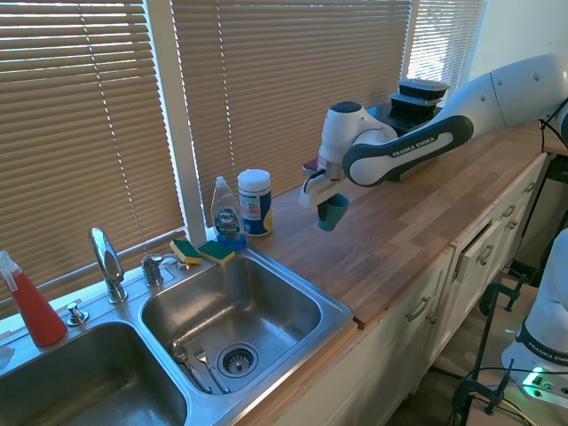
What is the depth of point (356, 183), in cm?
77.5
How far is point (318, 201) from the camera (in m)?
0.929
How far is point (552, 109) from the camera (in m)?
0.629
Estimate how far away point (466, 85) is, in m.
0.687
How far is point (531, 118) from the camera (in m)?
0.646
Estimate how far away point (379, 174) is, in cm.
74.5
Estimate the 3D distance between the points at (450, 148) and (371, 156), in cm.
14.7
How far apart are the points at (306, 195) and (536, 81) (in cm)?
50.4
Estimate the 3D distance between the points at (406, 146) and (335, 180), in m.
0.244
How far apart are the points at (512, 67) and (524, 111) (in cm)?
8.1
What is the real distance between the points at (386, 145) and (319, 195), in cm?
24.3
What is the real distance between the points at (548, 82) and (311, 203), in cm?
52.4
